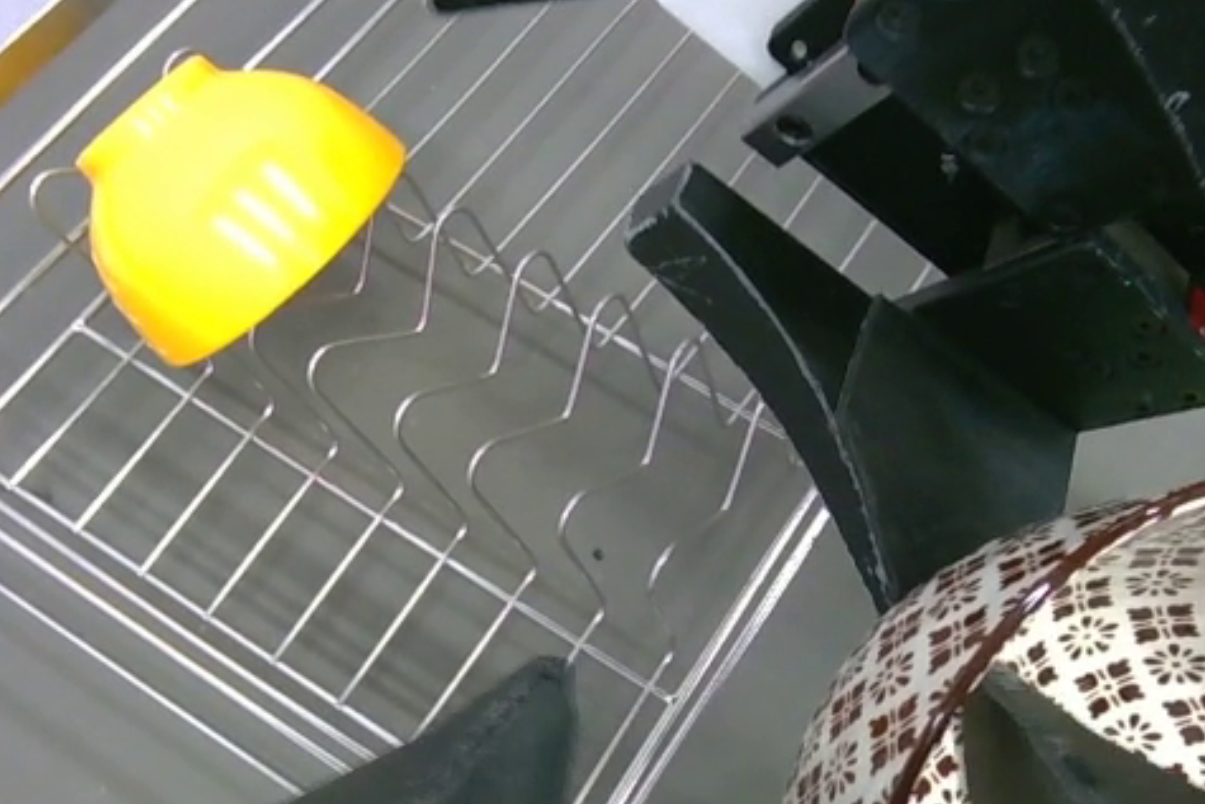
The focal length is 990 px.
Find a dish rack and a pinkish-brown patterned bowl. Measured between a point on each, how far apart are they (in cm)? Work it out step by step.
Dish rack: at (478, 460), depth ≈ 39.7 cm
Pinkish-brown patterned bowl: at (1160, 620), depth ≈ 15.5 cm
Difference across the image ≈ 18.1 cm
Depth difference = 39.7 − 15.5 = 24.2 cm
Straight-line distance = √(difference across the image² + depth difference²) = √(18.1² + 24.2²) = 30.2 cm
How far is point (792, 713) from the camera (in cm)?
37.5
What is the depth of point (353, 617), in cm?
37.6
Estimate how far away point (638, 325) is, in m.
0.42
